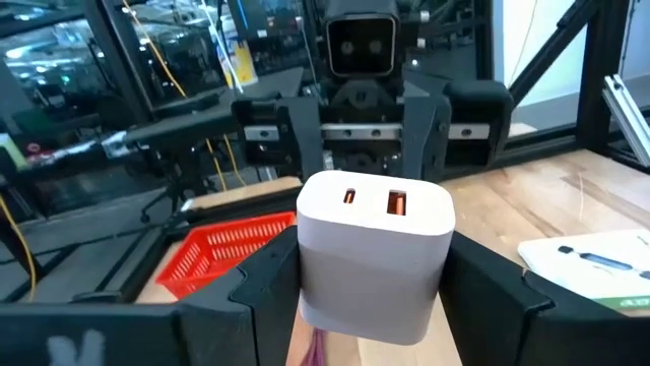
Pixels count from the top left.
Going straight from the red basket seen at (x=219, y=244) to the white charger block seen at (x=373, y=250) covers 0.425 m.
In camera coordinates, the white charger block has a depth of 0.086 m.
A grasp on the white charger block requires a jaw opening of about 0.038 m.
